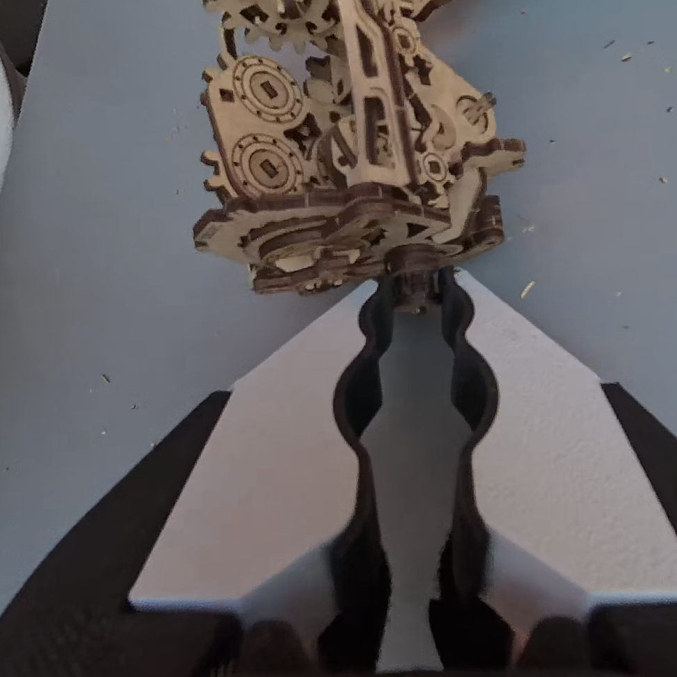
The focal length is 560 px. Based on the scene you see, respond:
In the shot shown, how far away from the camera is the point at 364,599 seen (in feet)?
0.495

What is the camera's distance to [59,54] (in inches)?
11.02

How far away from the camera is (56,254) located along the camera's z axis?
245mm

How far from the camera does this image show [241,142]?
0.128m

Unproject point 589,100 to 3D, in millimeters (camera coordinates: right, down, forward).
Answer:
(75, -70, 154)

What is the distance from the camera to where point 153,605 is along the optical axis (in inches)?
2.68

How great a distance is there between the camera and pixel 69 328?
0.756ft

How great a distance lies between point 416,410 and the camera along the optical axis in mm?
157

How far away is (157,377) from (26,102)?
164mm

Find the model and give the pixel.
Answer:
(333, 63)

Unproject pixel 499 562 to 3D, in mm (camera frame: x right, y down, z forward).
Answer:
(20, 28, 68)

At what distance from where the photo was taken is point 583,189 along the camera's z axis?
0.489 ft

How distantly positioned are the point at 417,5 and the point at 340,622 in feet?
0.512
